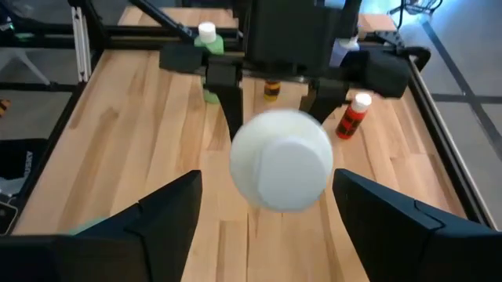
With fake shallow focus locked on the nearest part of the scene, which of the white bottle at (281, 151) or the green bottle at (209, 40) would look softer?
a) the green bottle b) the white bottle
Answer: a
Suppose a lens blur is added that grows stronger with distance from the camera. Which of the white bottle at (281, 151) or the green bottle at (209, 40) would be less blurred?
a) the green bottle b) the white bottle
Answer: b
